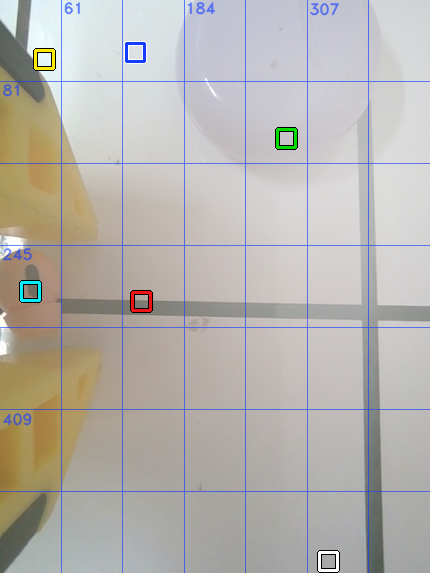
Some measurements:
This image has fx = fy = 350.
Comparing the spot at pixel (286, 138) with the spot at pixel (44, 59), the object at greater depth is the spot at pixel (44, 59).
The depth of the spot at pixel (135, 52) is 10.3 cm.
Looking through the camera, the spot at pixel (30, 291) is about 8.5 cm away.
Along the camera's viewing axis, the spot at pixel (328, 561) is 8.4 cm out.
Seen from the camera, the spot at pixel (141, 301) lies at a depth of 9.4 cm.
